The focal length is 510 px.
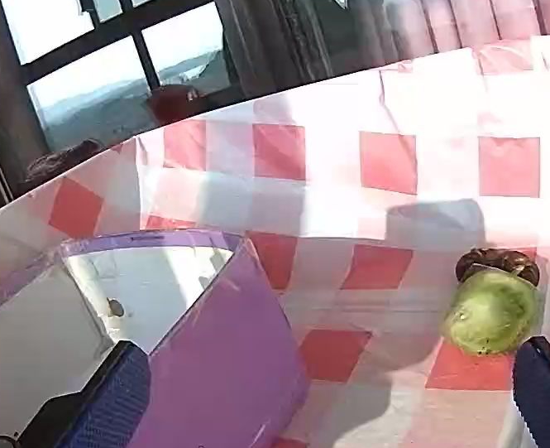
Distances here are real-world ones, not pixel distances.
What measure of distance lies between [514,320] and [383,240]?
197 millimetres

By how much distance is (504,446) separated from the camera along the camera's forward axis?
9.43 inches

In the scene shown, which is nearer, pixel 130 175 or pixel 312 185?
pixel 312 185

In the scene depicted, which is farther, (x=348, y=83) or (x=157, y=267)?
(x=348, y=83)

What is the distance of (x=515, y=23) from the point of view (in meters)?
0.62

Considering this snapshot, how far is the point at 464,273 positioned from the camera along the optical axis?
1.235 feet

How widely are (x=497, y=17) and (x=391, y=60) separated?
0.17 m

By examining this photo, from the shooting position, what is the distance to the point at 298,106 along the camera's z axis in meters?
0.48

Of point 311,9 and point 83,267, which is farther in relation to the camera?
point 311,9

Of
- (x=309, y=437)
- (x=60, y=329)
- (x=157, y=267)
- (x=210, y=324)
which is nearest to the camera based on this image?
(x=210, y=324)

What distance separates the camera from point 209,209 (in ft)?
1.78

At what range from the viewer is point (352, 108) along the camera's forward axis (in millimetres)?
456

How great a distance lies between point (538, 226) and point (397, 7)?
394 mm

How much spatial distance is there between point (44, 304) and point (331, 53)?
431 millimetres

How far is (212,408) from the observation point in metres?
0.26

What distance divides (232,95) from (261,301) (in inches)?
15.52

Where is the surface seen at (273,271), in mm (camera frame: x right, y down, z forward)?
(-2, 46, 503)

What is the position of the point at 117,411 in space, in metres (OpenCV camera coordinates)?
(-0.033, 0.038, 0.096)

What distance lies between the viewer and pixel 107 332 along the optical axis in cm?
47.8

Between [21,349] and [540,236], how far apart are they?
18.53 inches

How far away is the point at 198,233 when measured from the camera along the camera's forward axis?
0.35 m

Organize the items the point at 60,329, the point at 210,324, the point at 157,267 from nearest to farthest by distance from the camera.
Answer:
the point at 210,324 < the point at 157,267 < the point at 60,329

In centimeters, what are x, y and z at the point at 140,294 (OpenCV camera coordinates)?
(-11.7, 6.0, 42.8)
